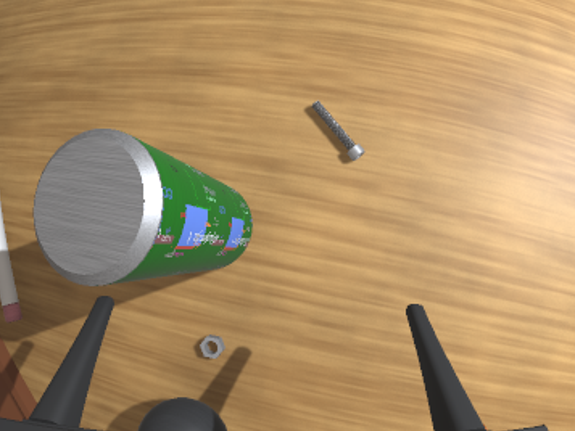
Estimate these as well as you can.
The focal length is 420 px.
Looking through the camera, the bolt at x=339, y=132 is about 24 cm away.
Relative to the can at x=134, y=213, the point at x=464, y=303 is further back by 11 cm.
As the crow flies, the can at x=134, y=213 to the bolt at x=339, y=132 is 15 cm.
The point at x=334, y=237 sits 25 cm from the camera.
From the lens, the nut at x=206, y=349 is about 25 cm away.
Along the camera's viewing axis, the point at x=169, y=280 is 26 cm out.
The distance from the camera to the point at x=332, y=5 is 26 cm.
